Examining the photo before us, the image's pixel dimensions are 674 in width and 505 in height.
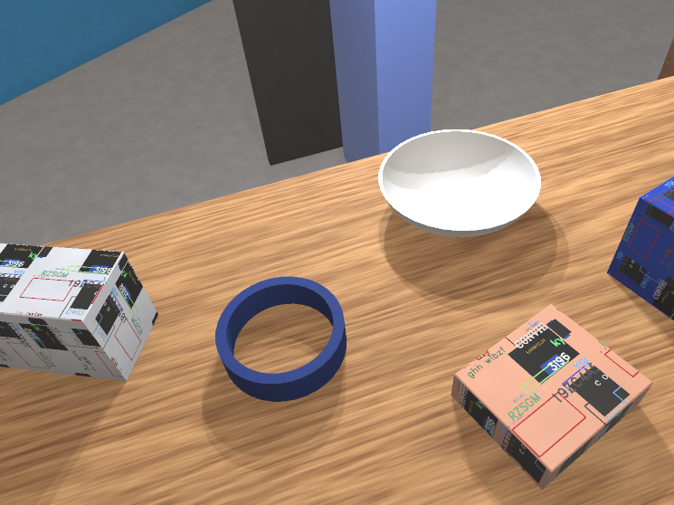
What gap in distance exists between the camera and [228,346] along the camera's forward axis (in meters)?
0.370

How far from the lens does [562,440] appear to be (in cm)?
29.9

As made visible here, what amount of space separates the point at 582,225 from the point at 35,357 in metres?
0.437

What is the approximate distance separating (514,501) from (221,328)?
0.714ft

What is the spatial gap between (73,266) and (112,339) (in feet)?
0.185

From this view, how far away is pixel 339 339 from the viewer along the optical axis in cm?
36.2

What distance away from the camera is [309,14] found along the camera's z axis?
170.7 cm

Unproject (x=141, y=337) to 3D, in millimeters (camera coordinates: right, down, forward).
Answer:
(-146, 63, 398)

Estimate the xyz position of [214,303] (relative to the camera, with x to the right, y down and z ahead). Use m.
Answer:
(-0.098, 0.041, 0.425)

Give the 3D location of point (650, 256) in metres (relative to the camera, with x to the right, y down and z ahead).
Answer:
(0.218, 0.003, 0.369)

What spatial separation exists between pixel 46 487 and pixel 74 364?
80 millimetres

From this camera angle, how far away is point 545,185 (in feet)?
1.598

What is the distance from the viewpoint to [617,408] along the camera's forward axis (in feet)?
1.012

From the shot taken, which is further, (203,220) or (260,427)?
(203,220)

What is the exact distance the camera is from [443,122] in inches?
85.03

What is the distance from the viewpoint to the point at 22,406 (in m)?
0.375

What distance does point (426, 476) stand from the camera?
319 millimetres

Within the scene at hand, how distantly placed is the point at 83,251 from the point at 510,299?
31.2 centimetres

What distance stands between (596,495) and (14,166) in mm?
2468
